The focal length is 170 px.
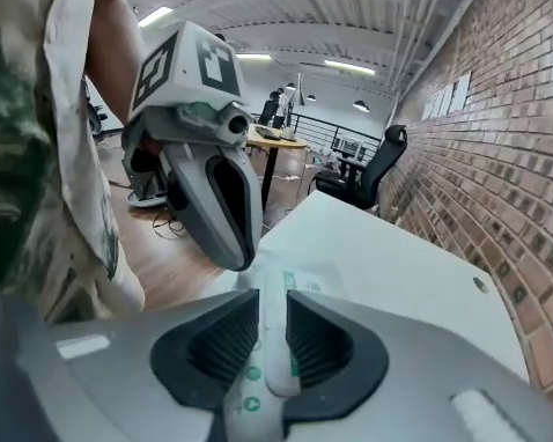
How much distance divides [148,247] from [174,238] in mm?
193

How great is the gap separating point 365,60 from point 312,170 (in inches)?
131.23

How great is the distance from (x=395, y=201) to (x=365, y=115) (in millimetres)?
3756

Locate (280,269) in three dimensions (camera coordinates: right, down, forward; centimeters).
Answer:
(0.5, 6.4, 23.0)

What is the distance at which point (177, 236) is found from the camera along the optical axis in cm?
121.0

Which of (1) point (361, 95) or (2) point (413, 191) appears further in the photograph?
(1) point (361, 95)

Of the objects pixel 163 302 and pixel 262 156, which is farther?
pixel 262 156

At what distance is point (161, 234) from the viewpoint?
1.189 metres

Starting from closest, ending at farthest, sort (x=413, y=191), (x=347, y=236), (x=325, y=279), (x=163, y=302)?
(x=325, y=279) → (x=347, y=236) → (x=163, y=302) → (x=413, y=191)

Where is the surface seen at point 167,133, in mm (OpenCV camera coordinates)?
(-74, -58, 97)

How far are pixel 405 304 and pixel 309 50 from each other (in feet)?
18.621

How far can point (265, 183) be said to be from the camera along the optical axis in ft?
5.085

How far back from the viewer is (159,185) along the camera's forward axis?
0.140 m

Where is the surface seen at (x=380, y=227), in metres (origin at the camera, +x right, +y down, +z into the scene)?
(0.248, 0.018, 0.385)

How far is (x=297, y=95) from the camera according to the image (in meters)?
1.068

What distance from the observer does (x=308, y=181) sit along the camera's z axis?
8.800 feet

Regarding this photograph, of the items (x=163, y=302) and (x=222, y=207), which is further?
(x=163, y=302)

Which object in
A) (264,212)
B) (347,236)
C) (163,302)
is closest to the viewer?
(347,236)

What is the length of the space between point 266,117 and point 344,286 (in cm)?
318.9

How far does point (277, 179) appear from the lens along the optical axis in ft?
7.986

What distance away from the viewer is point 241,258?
12.1 centimetres

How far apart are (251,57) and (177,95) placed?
578.3 centimetres

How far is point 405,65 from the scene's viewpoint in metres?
2.046
